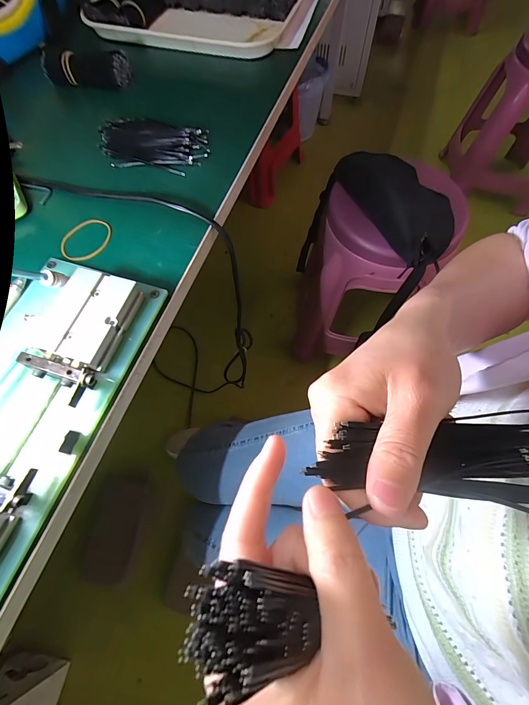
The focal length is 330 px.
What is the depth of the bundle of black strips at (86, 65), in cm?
41.9
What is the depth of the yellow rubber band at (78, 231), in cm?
31.8
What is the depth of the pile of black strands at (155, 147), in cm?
36.8
